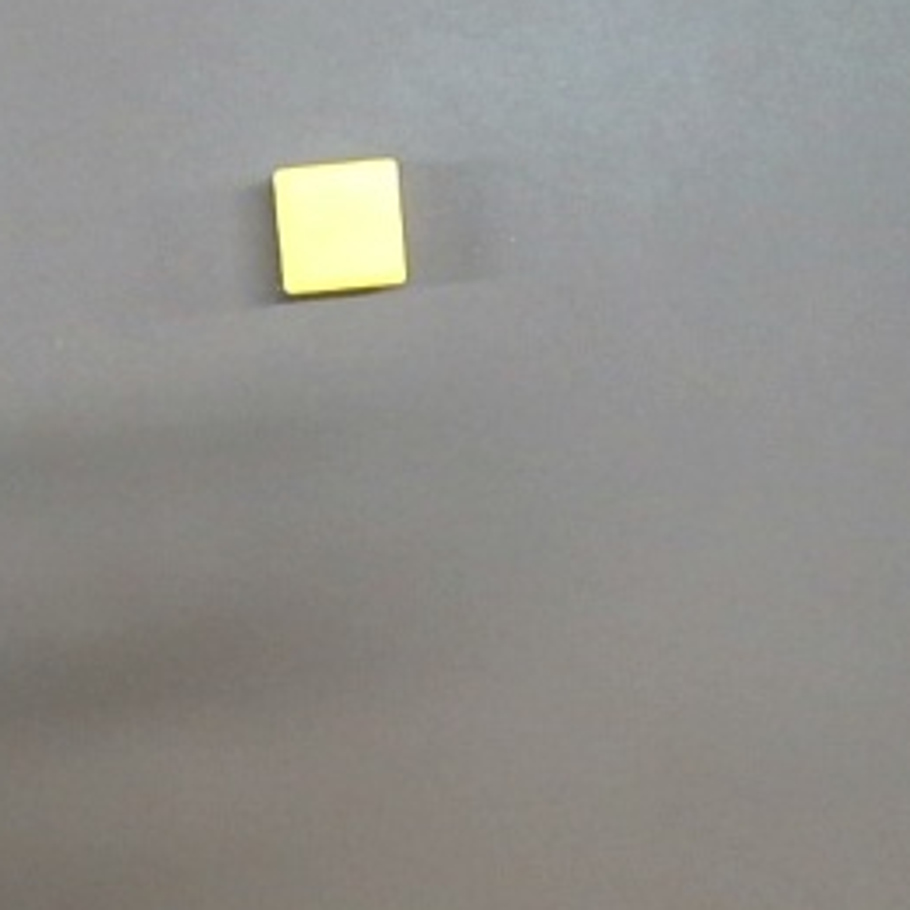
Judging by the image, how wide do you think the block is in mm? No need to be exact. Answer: 53
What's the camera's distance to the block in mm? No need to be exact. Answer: 557
